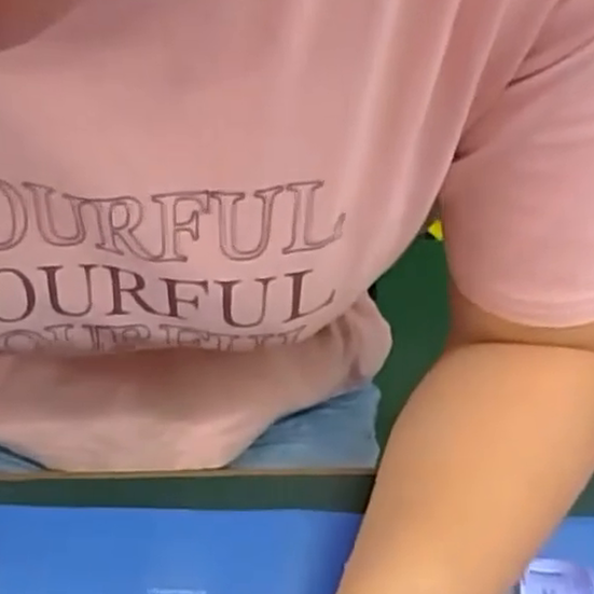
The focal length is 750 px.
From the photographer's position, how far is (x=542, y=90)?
0.24 m

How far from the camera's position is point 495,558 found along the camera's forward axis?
0.27m

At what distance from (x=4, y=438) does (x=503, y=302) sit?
0.29 m

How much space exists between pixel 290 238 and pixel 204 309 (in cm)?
4.3

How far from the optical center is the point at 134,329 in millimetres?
289

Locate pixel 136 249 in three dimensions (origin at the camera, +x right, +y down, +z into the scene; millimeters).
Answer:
(-55, -16, 254)

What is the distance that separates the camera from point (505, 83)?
0.24 metres

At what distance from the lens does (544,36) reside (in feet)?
0.75

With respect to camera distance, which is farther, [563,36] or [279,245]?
[279,245]

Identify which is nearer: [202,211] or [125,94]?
[125,94]

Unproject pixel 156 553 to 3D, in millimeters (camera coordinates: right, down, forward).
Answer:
(-62, 114, 320)

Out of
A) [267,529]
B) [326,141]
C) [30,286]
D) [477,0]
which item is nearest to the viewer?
[477,0]

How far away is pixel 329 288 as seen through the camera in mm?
281

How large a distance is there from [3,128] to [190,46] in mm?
62

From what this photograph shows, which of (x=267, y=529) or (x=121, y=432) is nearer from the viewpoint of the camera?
(x=267, y=529)

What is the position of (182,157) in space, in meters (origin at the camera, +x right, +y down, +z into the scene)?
(-0.036, -0.043, 0.238)

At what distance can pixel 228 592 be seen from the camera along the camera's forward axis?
31.2 cm

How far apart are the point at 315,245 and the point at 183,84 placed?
0.07 metres

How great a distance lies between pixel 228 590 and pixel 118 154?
190 millimetres

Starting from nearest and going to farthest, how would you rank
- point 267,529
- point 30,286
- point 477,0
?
point 477,0, point 30,286, point 267,529

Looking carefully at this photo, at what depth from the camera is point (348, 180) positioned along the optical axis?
25.0 centimetres

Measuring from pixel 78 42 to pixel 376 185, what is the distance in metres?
0.10

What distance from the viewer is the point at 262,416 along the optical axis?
1.384 feet
